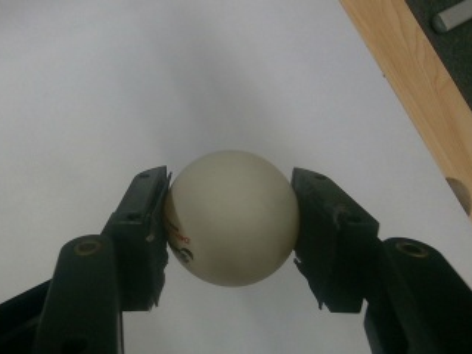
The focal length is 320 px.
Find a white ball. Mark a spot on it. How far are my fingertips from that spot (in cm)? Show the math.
Where the fingertips would meet: pixel (222, 195), depth ≈ 11.2 cm
White ball: pixel (230, 202), depth ≈ 8.5 cm
Ahead = object depth − fingertip depth = 8.5 − 11.2 = -2.7 cm
Right of the fingertips ≈ 0.0 cm
Down from the fingertips ≈ 0.0 cm
Straight-line distance = √(ahead² + right² + down²) = √((-2.7)² + 0.0² + 0.0²) = 2.7 cm
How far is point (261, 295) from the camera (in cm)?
26.8
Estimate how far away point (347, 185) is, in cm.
29.5
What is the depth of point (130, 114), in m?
0.265
